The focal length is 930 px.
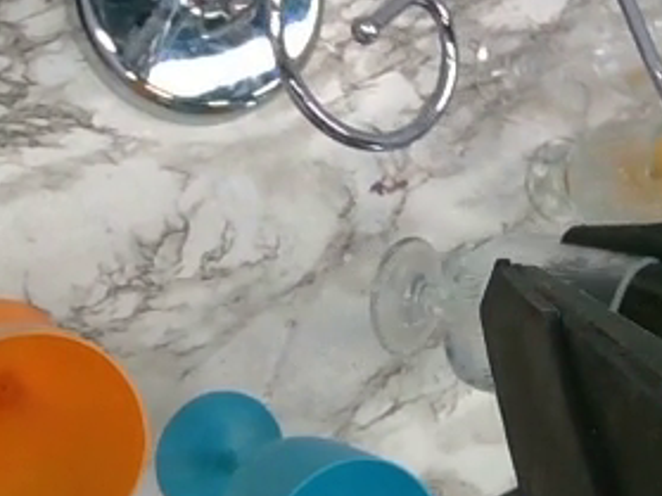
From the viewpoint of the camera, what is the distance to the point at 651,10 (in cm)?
46.5

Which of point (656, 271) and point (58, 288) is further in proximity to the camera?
point (58, 288)

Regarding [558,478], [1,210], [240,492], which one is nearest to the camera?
[558,478]

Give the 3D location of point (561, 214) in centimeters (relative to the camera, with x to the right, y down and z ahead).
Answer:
(15.0, -2.3, 62.2)

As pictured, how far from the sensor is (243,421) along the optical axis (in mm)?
534

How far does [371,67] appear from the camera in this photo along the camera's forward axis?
22.20 inches

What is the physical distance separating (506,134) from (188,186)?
214mm

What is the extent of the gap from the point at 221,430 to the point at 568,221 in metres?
0.27

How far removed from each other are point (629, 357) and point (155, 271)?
1.405 feet

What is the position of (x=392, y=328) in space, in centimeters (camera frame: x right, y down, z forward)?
(3.6, 4.8, 57.4)

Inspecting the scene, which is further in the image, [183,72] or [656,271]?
[183,72]

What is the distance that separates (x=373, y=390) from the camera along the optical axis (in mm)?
570

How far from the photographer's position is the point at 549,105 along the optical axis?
0.62 m

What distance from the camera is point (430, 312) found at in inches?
22.95

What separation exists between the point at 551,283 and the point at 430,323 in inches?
17.63

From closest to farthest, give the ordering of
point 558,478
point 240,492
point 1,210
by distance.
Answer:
point 558,478, point 240,492, point 1,210

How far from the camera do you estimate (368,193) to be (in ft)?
1.85

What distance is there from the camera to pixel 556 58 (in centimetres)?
61.5

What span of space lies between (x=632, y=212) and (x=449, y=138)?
0.382ft

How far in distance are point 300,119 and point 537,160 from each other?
0.552ft

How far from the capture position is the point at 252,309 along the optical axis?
1.762 feet

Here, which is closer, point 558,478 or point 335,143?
point 558,478

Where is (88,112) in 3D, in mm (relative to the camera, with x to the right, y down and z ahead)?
(-132, -73, 495)
